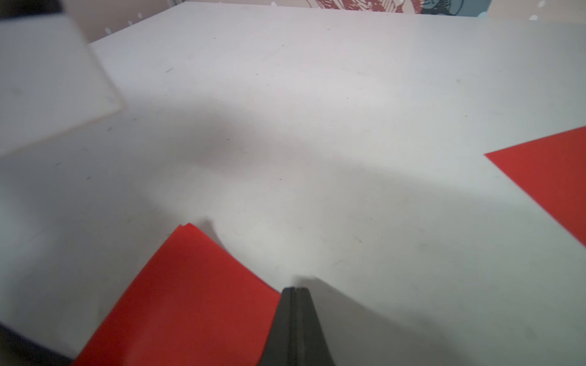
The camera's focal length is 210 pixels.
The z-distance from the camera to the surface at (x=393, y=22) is 29.5 cm.
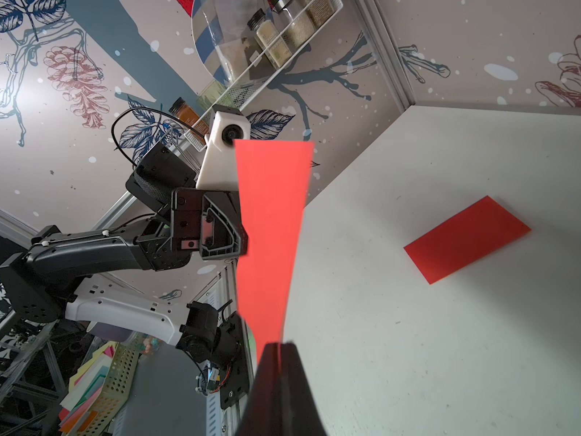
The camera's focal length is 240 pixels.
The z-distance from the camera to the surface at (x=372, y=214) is 56.1 cm.
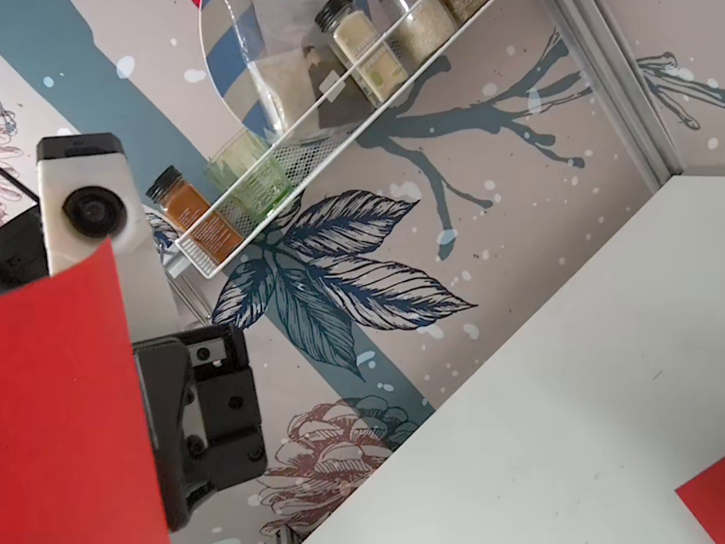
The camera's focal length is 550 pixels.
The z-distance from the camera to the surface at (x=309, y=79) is 61.3 cm.
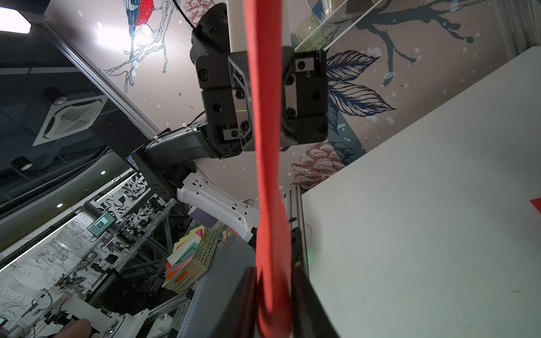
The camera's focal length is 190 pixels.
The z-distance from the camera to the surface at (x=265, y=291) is 7.5 cm.
